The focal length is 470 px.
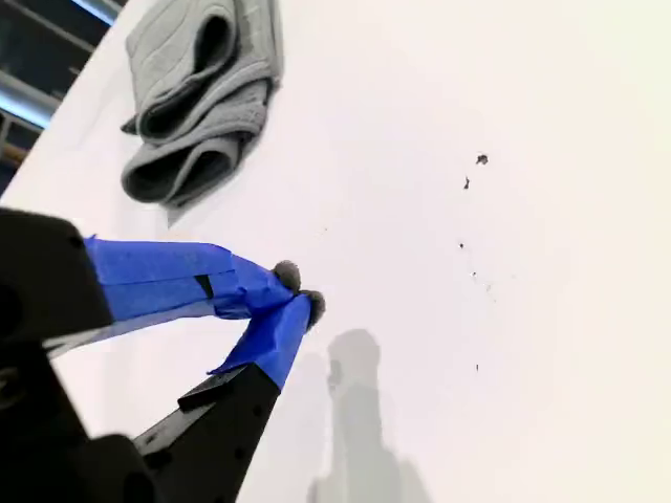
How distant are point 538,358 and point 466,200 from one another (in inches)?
2.08

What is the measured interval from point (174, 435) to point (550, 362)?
8.6cm

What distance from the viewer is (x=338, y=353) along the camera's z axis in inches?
6.36

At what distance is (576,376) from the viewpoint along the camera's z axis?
0.110m

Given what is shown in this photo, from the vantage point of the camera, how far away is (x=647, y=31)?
0.126 metres

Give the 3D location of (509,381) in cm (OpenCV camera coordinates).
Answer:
(4.3, 3.3, 12.0)

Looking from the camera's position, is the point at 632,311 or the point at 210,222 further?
the point at 210,222

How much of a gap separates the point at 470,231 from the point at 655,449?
70 mm

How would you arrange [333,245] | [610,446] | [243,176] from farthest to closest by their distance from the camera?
[243,176] → [333,245] → [610,446]

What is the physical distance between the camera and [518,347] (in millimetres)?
121

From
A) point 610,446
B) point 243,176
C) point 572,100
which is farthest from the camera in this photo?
point 243,176

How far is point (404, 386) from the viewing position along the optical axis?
140 millimetres

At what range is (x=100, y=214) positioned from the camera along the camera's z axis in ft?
1.203

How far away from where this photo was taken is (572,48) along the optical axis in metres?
0.140

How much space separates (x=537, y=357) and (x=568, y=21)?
4.01 inches

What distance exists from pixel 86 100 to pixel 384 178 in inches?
19.20

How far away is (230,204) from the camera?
242mm

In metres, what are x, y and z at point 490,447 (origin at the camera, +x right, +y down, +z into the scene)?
(0.037, 0.049, 0.118)

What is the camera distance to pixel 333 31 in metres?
0.236

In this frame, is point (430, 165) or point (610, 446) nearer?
point (610, 446)

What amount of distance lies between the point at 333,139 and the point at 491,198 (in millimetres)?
85

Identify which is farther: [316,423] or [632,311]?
[316,423]

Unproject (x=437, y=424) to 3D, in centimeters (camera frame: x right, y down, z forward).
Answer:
(2.7, 4.7, 12.9)
